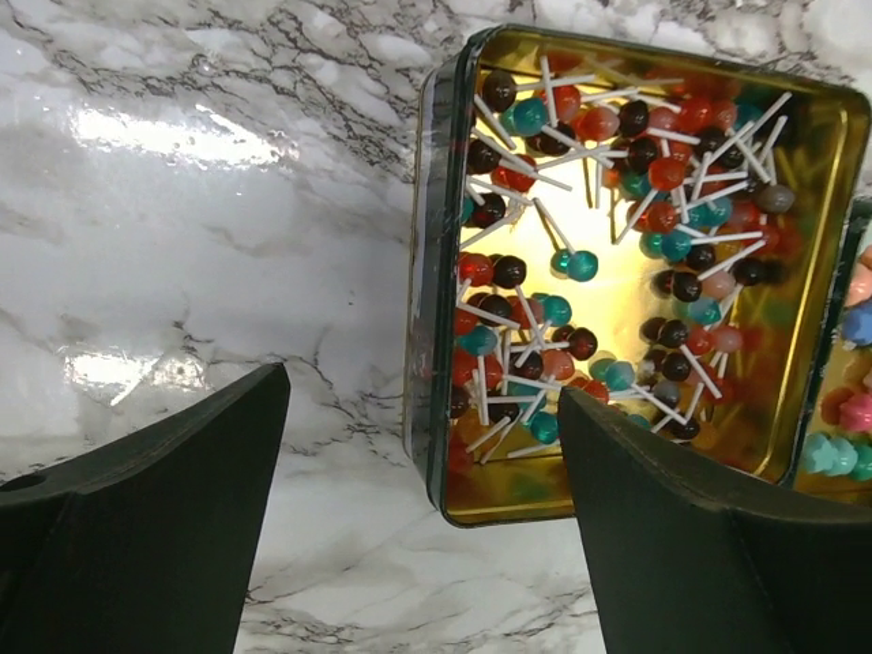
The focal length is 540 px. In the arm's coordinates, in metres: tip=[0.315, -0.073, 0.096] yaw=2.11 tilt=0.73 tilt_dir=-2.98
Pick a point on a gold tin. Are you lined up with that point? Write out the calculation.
Gold tin: pixel (788, 316)
Spot straight below the gripper: (365, 340)
Offset right in the picture ≈ 0.187 m
Offset up in the picture ≈ 0.007 m
Picture right, in the arm's axes = (cos(yaw), sin(yaw)) = (cos(2.11), sin(2.11)) = (-0.513, 0.858)
Picture up, in the arm's axes = (-sin(yaw), cos(yaw)) = (-0.858, -0.513)
Move = offset right · picture right + offset up · picture up = 0.187 · (-0.513, 0.858) + 0.007 · (-0.858, -0.513) = (-0.102, 0.157) m
New position = tip + move = (0.315, -0.073) + (-0.102, 0.157) = (0.213, 0.084) m
Length of the move = √((-0.102)² + 0.157²) = 0.187 m
Lined up (within 0.02 m)? 0.187 ≥ 0.02, so no
